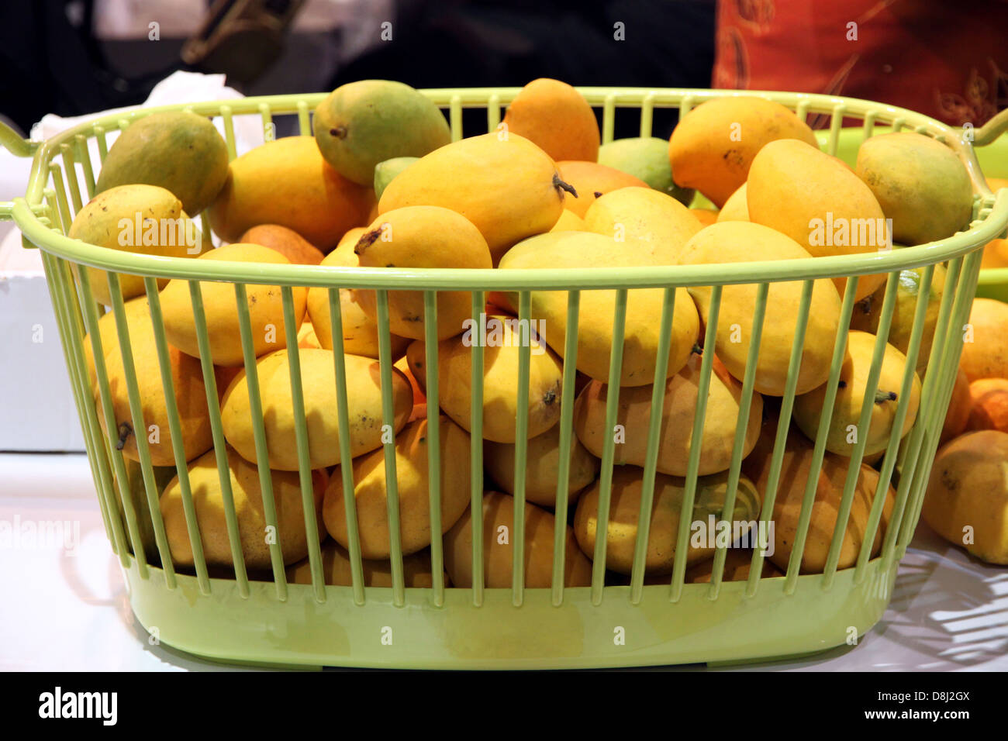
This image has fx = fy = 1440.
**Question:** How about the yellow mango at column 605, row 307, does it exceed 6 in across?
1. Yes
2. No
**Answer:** 2

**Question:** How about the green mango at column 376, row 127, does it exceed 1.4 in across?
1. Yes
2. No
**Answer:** 1

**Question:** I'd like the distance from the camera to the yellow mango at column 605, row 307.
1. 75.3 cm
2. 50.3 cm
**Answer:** 1

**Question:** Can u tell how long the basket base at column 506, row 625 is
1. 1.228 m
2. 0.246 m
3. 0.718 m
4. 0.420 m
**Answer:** 4

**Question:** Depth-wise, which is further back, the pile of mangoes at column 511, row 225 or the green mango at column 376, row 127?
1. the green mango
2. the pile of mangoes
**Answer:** 1

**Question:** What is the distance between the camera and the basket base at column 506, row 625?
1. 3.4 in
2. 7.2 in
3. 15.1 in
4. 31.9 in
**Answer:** 4

